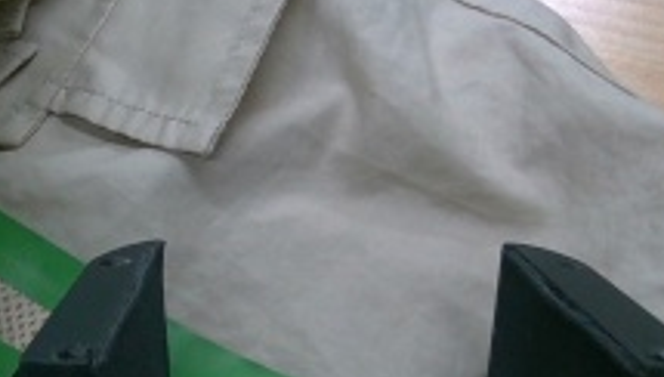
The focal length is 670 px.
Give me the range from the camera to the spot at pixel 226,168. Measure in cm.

I'd estimate 12.8 cm.

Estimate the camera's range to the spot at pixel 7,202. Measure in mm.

I'd say 127 mm.

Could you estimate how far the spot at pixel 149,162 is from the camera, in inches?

Estimated at 5.1 in.

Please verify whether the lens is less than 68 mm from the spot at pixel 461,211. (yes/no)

no

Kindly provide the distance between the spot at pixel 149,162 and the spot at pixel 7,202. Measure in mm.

~29 mm

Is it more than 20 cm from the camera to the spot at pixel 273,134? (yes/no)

no

